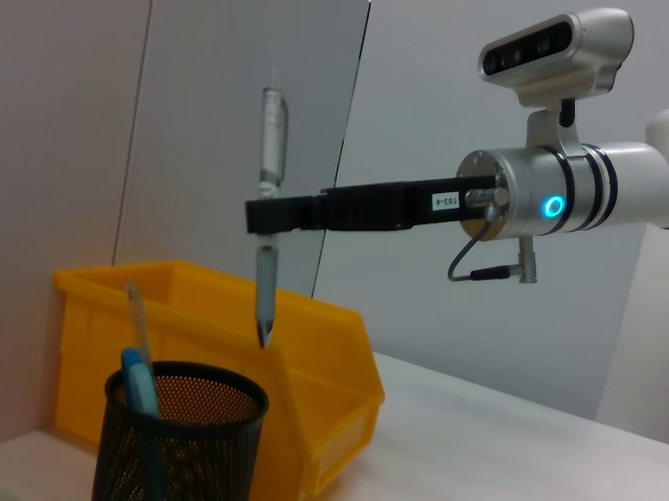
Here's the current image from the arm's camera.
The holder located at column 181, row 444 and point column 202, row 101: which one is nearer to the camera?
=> Closer: the holder located at column 181, row 444
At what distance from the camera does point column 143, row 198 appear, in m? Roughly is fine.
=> It's roughly 0.52 metres from the lens.
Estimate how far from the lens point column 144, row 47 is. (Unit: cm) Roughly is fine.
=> I'd estimate 48 centimetres.
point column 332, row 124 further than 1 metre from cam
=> No.
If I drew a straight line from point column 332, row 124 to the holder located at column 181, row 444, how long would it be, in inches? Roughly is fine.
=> About 23 inches apart.
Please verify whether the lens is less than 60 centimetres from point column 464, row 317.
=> No.
